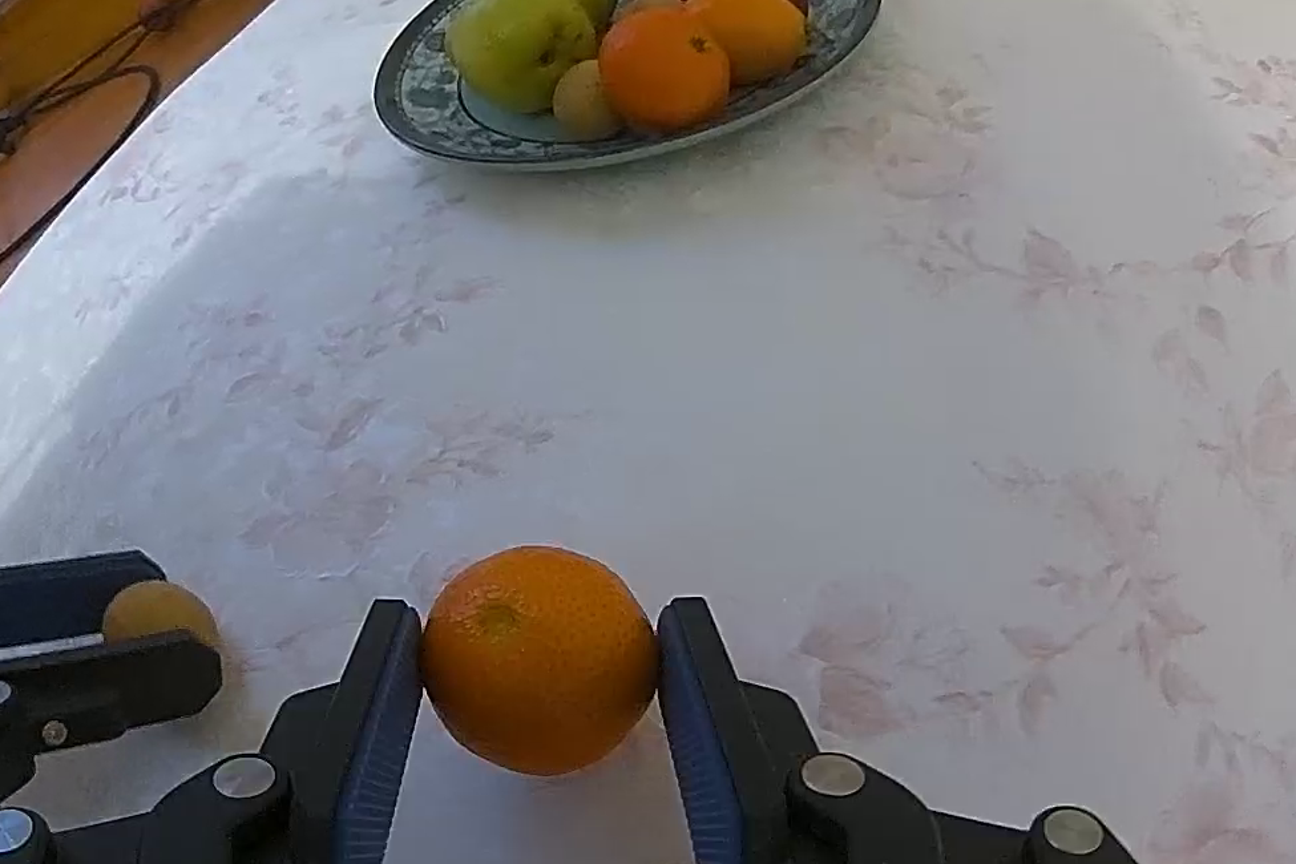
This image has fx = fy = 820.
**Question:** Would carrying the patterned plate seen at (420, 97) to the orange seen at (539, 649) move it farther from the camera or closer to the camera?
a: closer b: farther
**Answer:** a: closer

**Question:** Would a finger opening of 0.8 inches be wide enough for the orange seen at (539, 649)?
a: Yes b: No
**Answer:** b: No

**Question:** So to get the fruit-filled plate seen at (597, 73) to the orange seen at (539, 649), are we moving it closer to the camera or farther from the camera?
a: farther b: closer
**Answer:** b: closer

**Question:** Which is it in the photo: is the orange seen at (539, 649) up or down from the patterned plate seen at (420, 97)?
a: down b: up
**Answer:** a: down

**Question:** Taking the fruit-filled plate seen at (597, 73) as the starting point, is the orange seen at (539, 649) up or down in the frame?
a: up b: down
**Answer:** b: down

